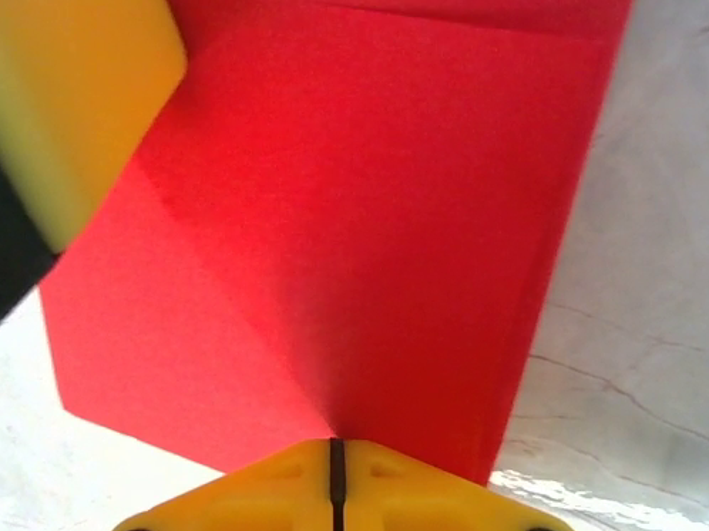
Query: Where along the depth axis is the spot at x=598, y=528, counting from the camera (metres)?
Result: 0.09 m or so.
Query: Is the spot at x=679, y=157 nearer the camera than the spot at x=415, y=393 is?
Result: Yes.
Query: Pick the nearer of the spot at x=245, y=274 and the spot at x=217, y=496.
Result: The spot at x=217, y=496 is the nearer one.
